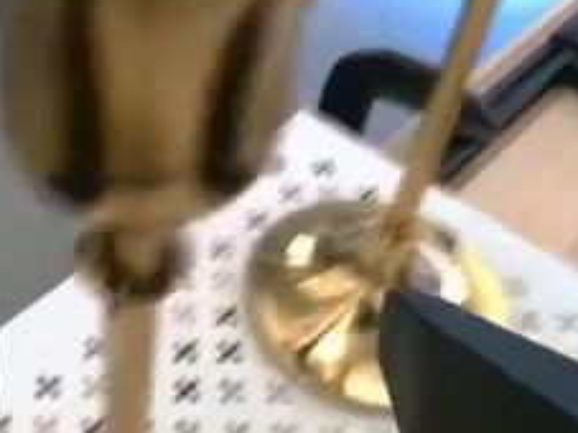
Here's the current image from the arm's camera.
Prompt: the depth at the spot at pixel (169, 138)? In millimetres, please. Just the number.
Response: 63

Prompt: the depth at the spot at pixel (110, 87)? In millimetres, please. Just the number.
Response: 59

Prompt: the depth at the spot at pixel (502, 212)? In millimetres, please. Just the number.
Response: 497

Prompt: the depth at the spot at pixel (143, 207)? In millimetres, please. Just the number.
Response: 69

